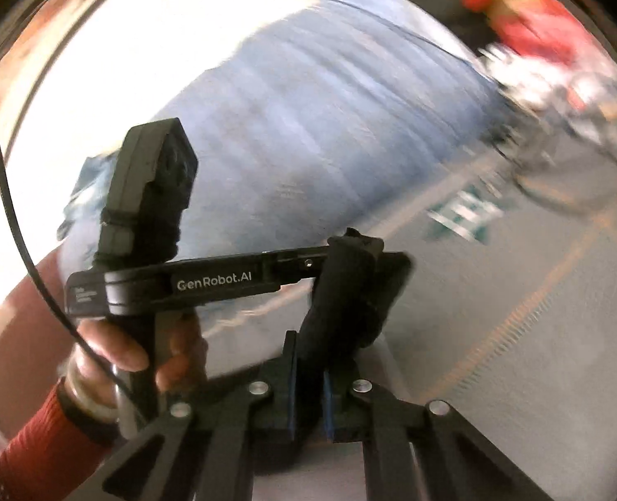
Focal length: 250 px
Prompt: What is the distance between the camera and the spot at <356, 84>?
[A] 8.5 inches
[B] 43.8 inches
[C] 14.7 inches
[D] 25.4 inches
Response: [C]

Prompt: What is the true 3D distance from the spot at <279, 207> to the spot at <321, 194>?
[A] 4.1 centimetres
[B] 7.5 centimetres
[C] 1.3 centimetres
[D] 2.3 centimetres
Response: [B]

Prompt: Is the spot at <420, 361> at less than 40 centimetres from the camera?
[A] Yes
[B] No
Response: [A]

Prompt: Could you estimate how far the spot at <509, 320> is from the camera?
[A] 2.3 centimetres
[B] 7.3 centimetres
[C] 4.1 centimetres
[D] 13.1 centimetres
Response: [D]

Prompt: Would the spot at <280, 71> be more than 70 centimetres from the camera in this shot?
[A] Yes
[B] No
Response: [B]

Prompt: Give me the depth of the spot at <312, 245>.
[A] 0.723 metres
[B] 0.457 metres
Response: [B]

